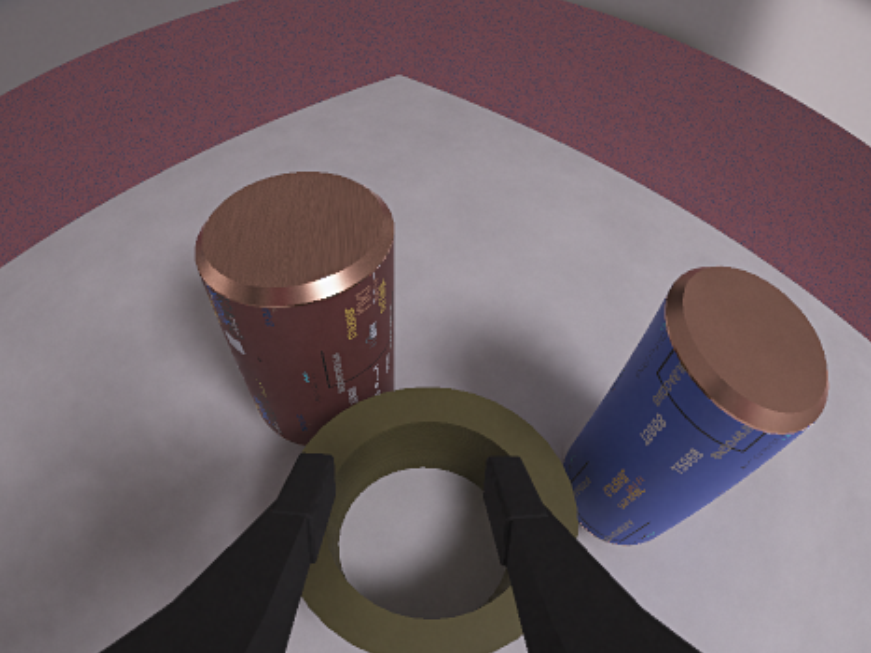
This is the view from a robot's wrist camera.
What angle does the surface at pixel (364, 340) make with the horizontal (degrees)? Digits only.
90
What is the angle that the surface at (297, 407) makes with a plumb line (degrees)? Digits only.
0
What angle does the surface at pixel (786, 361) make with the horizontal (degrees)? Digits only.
0
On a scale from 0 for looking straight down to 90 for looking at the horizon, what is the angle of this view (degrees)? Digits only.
39
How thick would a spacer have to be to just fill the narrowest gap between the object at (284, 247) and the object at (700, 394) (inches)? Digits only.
4
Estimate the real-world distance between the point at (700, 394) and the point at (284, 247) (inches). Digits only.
5
